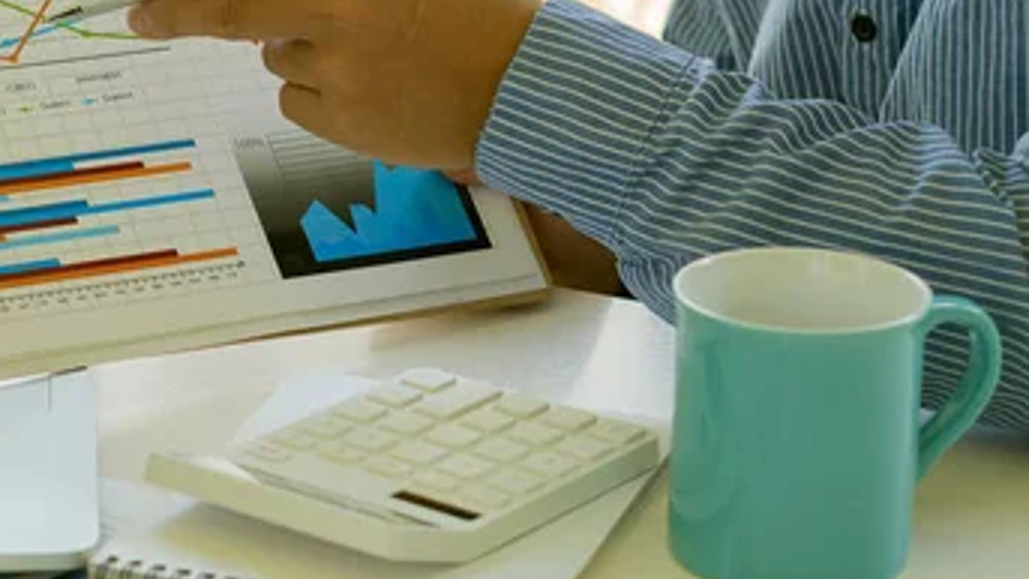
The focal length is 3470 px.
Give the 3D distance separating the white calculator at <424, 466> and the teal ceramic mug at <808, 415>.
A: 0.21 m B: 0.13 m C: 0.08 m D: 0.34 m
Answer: B
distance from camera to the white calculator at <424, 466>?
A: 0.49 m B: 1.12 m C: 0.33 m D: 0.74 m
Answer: B
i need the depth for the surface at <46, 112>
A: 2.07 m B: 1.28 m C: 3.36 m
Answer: B
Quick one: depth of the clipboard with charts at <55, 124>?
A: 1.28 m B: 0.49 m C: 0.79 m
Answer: A
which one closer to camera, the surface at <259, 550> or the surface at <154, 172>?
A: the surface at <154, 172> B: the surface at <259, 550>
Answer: B
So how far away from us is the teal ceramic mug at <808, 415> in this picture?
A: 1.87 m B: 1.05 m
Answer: B
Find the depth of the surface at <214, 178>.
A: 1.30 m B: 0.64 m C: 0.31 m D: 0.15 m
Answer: A
